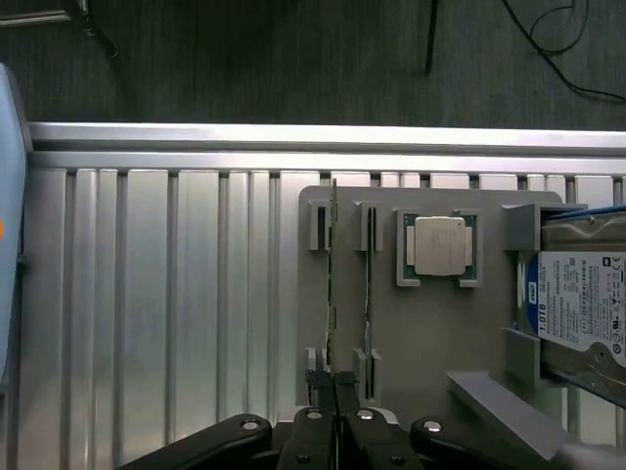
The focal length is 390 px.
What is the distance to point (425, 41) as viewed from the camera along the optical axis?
118.0 centimetres

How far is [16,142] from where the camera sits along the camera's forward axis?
10.60 inches

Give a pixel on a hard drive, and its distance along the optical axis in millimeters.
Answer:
[577,312], 229 millimeters

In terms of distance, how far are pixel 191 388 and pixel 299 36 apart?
3.712 ft

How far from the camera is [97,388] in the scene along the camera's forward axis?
11.60 inches

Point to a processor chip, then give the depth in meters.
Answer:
[439,245], 0.284 meters

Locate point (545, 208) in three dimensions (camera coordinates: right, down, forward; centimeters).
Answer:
(16.1, -2.2, 26.4)

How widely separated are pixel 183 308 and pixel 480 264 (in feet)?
0.749

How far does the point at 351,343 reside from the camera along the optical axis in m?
0.291

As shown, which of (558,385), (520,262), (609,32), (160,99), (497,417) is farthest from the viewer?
(609,32)

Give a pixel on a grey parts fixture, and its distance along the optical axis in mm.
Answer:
[411, 332], 294 mm

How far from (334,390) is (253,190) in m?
0.201

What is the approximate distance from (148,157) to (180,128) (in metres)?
0.034

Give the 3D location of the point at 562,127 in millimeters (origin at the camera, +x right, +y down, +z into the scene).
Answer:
(784, -349, 1192)

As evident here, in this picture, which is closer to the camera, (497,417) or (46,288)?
(497,417)

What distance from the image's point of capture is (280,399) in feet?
0.975

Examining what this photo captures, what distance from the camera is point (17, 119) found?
27.4 centimetres

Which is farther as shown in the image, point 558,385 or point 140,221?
point 140,221

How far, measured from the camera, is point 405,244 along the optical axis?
0.942 ft

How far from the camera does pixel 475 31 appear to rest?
3.903 ft

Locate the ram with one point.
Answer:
(333, 265)
